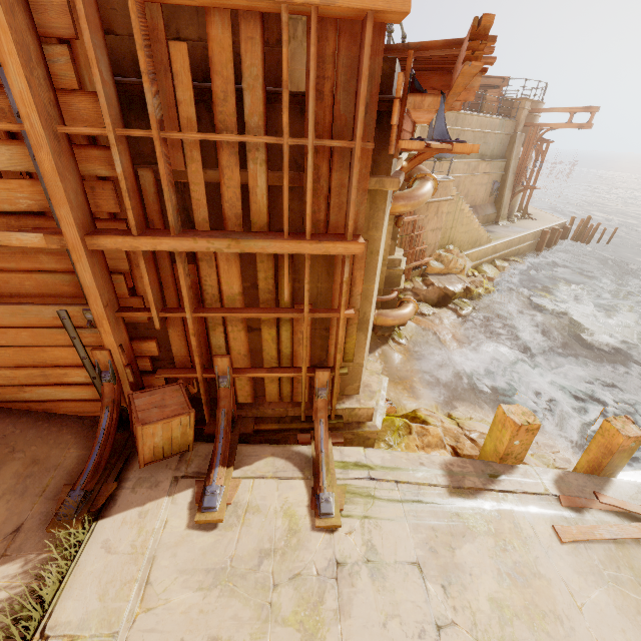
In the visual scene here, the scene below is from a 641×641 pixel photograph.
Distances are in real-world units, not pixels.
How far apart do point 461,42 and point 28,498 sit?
5798mm

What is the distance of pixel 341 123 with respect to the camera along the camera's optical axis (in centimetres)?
293

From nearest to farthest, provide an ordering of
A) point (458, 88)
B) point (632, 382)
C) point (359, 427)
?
point (458, 88), point (359, 427), point (632, 382)

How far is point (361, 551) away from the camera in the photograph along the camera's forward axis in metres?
3.39

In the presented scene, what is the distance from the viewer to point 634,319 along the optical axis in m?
14.6

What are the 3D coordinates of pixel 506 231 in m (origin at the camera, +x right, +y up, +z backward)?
(11.43, 5.45, -19.72)

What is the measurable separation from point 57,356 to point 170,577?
2586 millimetres

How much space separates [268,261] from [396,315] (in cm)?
701

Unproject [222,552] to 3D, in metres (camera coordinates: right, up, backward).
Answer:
(-0.95, -2.26, -3.12)

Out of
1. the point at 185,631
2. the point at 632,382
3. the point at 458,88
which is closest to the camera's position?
the point at 185,631

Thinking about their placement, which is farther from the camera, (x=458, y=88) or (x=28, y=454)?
(x=28, y=454)

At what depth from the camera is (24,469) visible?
3.37m

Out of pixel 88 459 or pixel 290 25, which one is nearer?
pixel 290 25

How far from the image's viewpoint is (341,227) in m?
3.41

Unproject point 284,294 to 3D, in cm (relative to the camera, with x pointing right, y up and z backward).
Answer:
(-39, 28, -351)

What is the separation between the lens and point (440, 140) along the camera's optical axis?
3150 millimetres

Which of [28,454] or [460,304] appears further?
[460,304]

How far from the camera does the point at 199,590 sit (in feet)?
9.30

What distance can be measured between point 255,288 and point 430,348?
27.7 feet

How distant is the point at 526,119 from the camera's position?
19828mm

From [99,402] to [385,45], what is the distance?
4892mm

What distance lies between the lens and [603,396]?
403 inches

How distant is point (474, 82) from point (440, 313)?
32.9 ft
